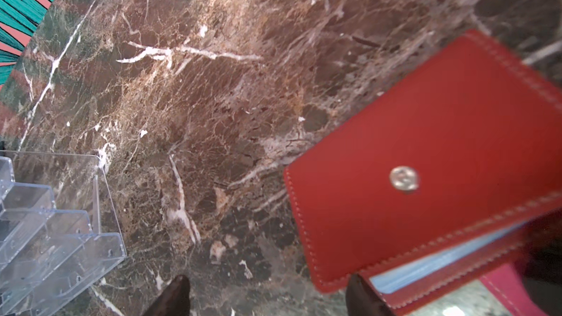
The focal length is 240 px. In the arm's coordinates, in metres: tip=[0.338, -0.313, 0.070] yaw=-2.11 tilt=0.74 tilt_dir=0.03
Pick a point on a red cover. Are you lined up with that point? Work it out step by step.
Red cover: at (507, 151)
Spot straight below the gripper: (306, 252)
Offset right in the image: about 0.082 m
Offset up in the image: about 0.047 m
Image right, in the arm's axes = (cos(yaw), sin(yaw)) = (cos(-2.11), sin(-2.11)) = (-0.513, -0.858)
Image up, in the arm's axes = (-sin(yaw), cos(yaw)) = (0.858, -0.513)
Move = offset right * image right + offset up * image up = 0.082 * (-0.513, -0.858) + 0.047 * (0.858, -0.513) = (-0.002, -0.094) m
Target = tip + move = (0.338, -0.313) + (-0.002, -0.094) = (0.336, -0.407) m
Distance to move = sqrt((-0.002)^2 + (-0.094)^2) = 0.094 m
Lined up (within 0.02 m)? 0.094 >= 0.02, so no
